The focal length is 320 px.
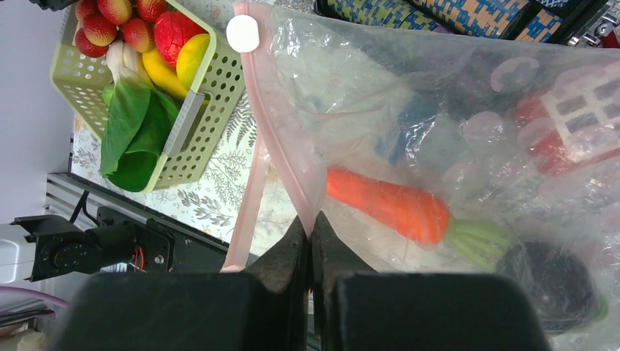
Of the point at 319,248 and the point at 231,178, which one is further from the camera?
the point at 231,178

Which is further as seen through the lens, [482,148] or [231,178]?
[231,178]

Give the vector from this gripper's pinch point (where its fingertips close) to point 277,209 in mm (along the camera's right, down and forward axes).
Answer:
(-43, 19, 239)

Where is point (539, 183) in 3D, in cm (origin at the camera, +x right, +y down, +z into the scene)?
(18.9, 0.4, 26.0)

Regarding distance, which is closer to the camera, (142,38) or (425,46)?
(425,46)

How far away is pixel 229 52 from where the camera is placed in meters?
0.33

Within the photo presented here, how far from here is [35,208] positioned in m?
0.66

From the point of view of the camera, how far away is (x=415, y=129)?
0.29 meters

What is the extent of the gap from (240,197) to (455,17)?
30.6 centimetres

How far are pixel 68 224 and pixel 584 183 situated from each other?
58.5cm

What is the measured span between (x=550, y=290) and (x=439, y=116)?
0.17m

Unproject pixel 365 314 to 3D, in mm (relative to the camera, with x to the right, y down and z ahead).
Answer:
(5, 14, 32)

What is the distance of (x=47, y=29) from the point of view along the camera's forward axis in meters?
0.60

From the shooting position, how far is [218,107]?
1.226 ft

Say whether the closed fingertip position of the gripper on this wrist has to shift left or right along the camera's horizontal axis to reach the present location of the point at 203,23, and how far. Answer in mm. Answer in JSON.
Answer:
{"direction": "left", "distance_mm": 110}

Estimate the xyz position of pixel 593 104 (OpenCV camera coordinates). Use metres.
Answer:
(0.206, -0.055, 0.230)

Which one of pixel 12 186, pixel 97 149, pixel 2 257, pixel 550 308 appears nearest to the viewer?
pixel 550 308

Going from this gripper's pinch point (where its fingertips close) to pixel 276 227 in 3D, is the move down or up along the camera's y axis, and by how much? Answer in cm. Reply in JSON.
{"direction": "down", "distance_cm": 4.2}

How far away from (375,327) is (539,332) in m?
0.02

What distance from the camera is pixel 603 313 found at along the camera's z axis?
0.786ft

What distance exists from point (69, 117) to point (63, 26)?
0.923ft

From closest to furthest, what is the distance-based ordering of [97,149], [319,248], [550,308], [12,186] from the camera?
[319,248], [550,308], [97,149], [12,186]

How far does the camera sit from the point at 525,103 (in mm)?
251

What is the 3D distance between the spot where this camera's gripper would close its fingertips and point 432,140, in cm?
18.5

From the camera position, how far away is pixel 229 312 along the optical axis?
3.2cm

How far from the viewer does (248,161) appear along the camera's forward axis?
16.04 inches

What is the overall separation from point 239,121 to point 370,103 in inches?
7.22
